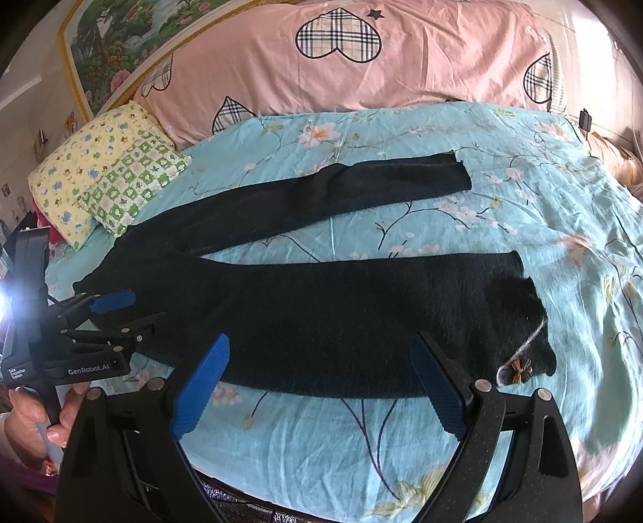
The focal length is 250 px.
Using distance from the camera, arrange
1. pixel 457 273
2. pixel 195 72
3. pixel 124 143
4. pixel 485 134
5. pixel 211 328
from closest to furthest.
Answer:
1. pixel 457 273
2. pixel 211 328
3. pixel 485 134
4. pixel 195 72
5. pixel 124 143

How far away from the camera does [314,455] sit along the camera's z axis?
0.119 m

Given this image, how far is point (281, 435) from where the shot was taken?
0.134m

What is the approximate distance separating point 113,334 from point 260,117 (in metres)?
0.670

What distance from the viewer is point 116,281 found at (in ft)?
1.144

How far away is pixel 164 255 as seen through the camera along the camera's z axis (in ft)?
1.133

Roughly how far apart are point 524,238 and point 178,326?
14.62 inches

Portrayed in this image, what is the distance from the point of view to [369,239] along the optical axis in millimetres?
240

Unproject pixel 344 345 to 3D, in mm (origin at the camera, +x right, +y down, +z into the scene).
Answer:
(18, 56, 163)

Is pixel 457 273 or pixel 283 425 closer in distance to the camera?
pixel 283 425

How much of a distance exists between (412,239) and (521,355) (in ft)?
0.477

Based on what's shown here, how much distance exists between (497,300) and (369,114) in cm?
53.3

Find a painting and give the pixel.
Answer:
(121,40)

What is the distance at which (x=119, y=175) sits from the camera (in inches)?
20.97

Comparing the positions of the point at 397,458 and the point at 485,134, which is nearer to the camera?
the point at 397,458

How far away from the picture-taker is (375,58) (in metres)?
0.441

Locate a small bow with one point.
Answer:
(521, 368)

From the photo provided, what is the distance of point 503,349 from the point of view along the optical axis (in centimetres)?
11.5

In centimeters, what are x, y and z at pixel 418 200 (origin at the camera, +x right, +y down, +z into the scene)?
(11.5, -7.4, 26.5)
